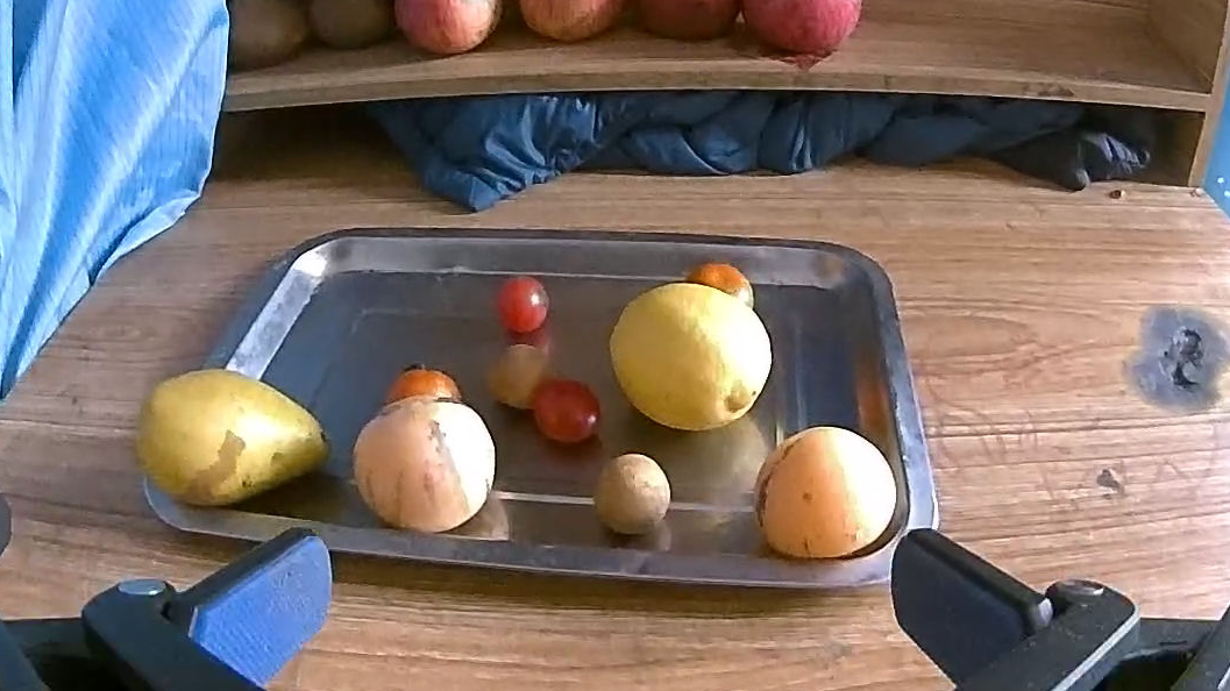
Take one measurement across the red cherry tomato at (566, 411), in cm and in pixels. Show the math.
Physical size ≈ 2.7 cm
Edges: (530, 406), (599, 417)
Size in the image = √((599 − 530)² + (417 − 406)²) = 70 px
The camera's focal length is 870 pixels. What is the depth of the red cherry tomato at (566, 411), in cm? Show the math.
Depth = focal length × physical size / size in the image = 870 × 2.7 / 70 = 33.6 cm
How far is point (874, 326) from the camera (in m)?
0.371
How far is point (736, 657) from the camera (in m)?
0.261
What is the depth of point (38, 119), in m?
0.388
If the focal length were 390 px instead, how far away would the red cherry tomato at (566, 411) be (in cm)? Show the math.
Depth = focal length × physical size / size in the image = 390 × 2.7 / 70 = 15.0 cm
